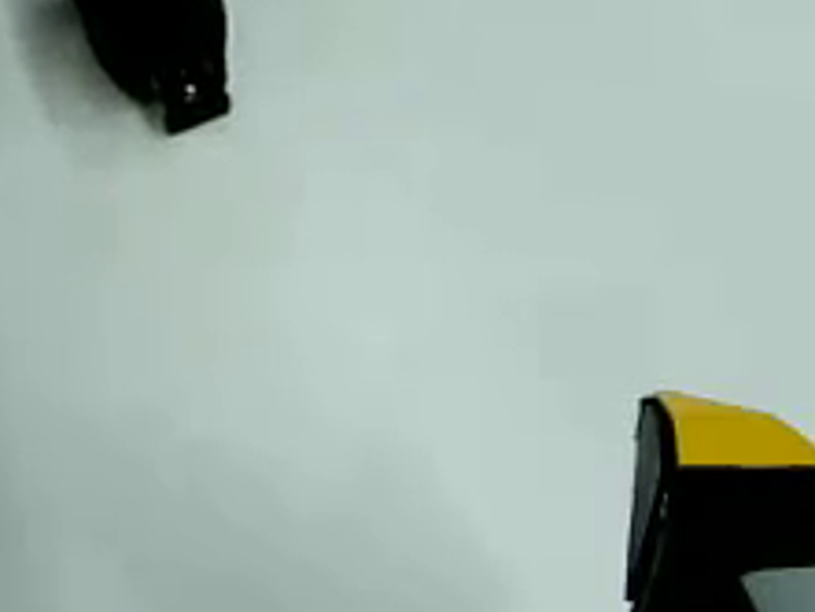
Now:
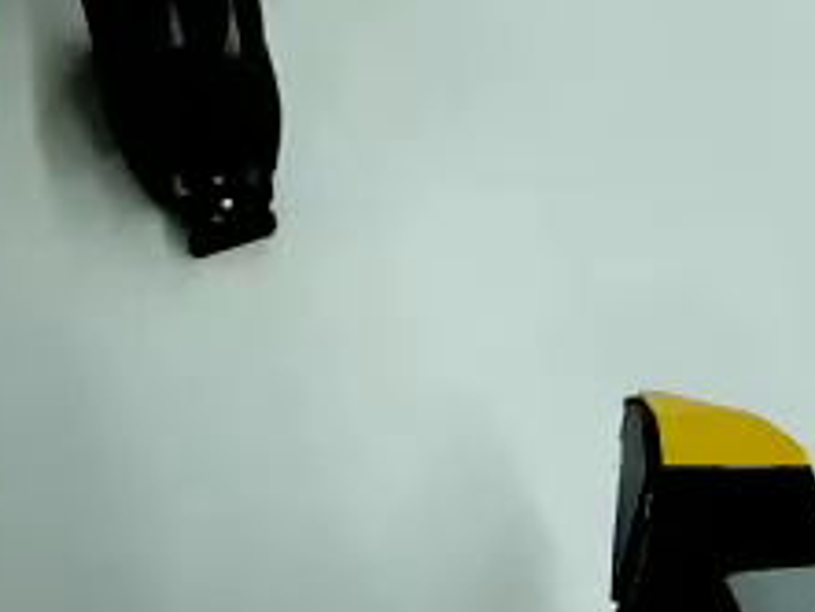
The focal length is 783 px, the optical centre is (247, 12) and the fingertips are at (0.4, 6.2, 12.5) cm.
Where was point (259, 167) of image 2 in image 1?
[213, 60]
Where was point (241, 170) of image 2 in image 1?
[200, 62]
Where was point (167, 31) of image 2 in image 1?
out of view
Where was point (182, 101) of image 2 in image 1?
[152, 13]
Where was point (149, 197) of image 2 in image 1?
[126, 94]
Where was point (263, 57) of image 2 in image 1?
out of view
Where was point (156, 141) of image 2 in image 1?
[134, 45]
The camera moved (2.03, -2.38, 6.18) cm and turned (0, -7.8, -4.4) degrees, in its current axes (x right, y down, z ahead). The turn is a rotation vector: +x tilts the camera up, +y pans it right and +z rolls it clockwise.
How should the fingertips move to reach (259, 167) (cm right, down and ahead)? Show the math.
In image 1: (213, 60)
Lens distortion: small
Without the rotation = (213, 60) rotated by (0, 7.8, 4.4) degrees = (316, 61)
Disparity in y = 61 - 167 = -106 px
Pixels from centre = 61 - 12 = 49 px
Depth = (focal length * move down - pixels from centre * move ahead) / disparity = (783 * (-2.38) - 49 * 6.18) / (-106) = (-1863.54 - 302.82) / (-106) = -2166.36 / (-106) = 20.4 cm
Right of the camera = (x - centre x) * depth / focal length = (259 - 247) * 20.4 / 783 = 0.3 cm
Down from the camera = (y - centre y) * depth / focal length = (167 - 12) * 20.4 / 783 = 4.0 cm
From the fingertips = (right, down, depth) - fingertips = (0.3, 4.0, 20.4) - (0.4, 6.2, 12.5) = (-0.1, -2.2, 7.9) cm
Between the fingers? no
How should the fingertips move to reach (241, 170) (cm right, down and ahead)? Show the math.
In image 1: (200, 62)
Lens distortion: small
Without the rotation = (200, 62) rotated by (0, 7.8, 4.4) degrees = (303, 62)
Disparity in y = 62 - 170 = -108 px
Pixels from centre = 62 - 12 = 50 px
Depth = (focal length * move down - pixels from centre * move ahead) / disparity = (783 * (-2.38) - 50 * 6.18) / (-108) = (-1863.54 - 309) / (-108) = -2172.54 / (-108) = 20.1 cm
Right of the camera = (x - centre x) * depth / focal length = (241 - 247) * 20.1 / 783 = -0.2 cm
Down from the camera = (y - centre y) * depth / focal length = (170 - 12) * 20.1 / 783 = 4.1 cm
From the fingertips = (right, down, depth) - fingertips = (-0.2, 4.1, 20.1) - (0.4, 6.2, 12.5) = (-0.6, -2.1, 7.6) cm
Between the fingers? no
